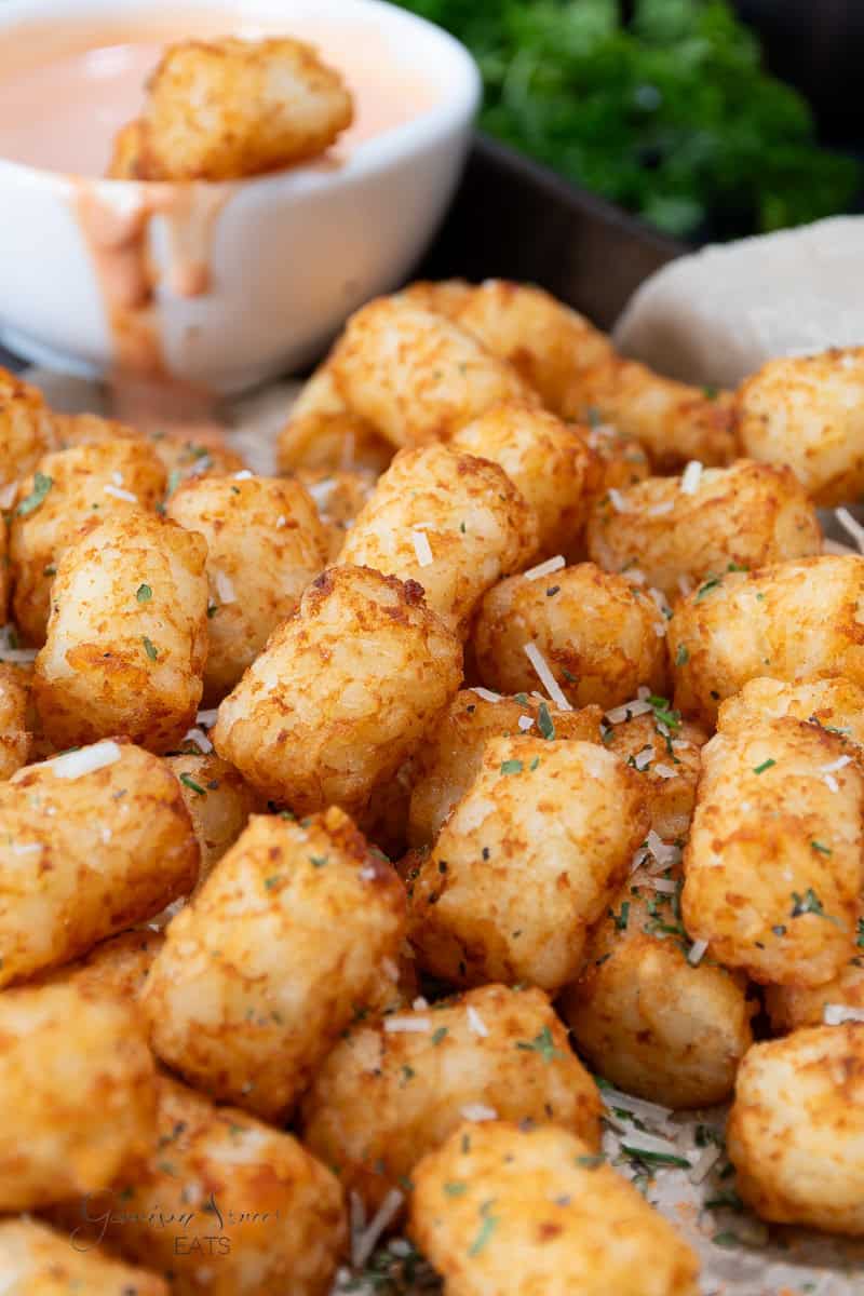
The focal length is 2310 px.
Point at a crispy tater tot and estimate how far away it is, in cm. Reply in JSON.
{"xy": [273, 959], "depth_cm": 22.0}
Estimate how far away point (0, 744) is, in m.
0.252
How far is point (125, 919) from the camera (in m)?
0.236
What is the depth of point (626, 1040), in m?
0.239
